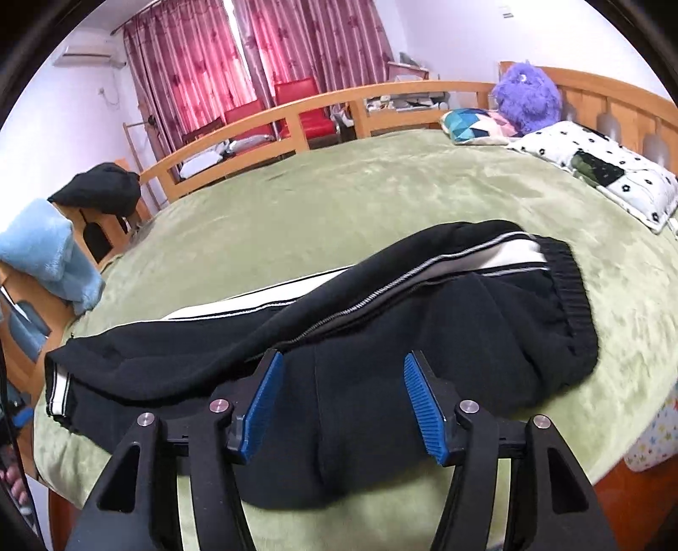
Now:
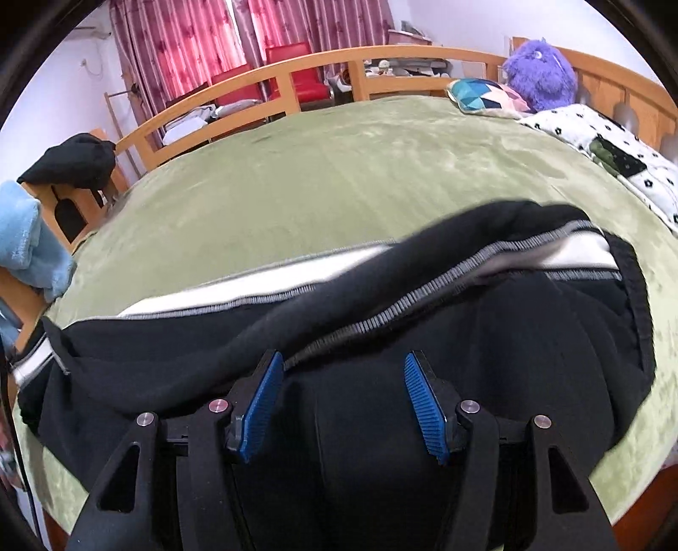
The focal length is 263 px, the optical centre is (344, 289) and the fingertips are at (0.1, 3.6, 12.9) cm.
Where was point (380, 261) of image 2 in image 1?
[355, 272]
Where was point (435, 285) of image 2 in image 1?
[393, 286]
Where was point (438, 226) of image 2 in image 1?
[394, 245]
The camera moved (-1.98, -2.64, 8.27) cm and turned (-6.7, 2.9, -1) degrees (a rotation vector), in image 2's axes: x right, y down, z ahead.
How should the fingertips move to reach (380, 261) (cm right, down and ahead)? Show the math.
In image 1: (355, 272)
Lens distortion: small
Corrected for the turn = (355, 272) rotated by (6.7, -2.9, 1) degrees = (342, 241)
Disparity in x = 342 - 380 = -38 px
Pixels from centre = 342 - 344 = -2 px
Depth = (focal length · move right - pixels from centre · move ahead) / disparity = (263 · (-1.98) - (-2) · 8.27) / (-38) = (-520.74 - (-16.54)) / (-38) = -504.2 / (-38) = 13.3 cm
Right of the camera = (x - centre x) · depth / focal length = (380 - 344) · 13.3 / 263 = 1.8 cm
Down from the camera = (y - centre y) · depth / focal length = (261 - 289) · 13.3 / 263 = -1.4 cm
From the fingertips = (right, down, depth) - fingertips = (1.8, -1.4, 13.3) - (0.1, 3.6, 12.9) = (1.7, -5.0, 0.4) cm
Would the fingertips close on that exact spot? no
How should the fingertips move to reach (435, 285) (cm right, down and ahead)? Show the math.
In image 1: (393, 286)
Lens distortion: small
Corrected for the turn = (393, 286) rotated by (6.7, -2.9, 1) degrees = (380, 256)
Disparity in x = 380 - 435 = -55 px
Pixels from centre = 380 - 344 = 36 px
Depth = (focal length · move right - pixels from centre · move ahead) / disparity = (263 · (-1.98) - 36 · 8.27) / (-55) = (-520.74 - 297.72) / (-55) = -818.46 / (-55) = 14.9 cm
Right of the camera ≈ 5.4 cm
Down from the camera ≈ -0.2 cm
From the fingertips = (right, down, depth) - fingertips = (5.4, -0.2, 14.9) - (0.1, 3.6, 12.9) = (5.3, -3.8, 2.0) cm
Would the fingertips close on that exact spot? no
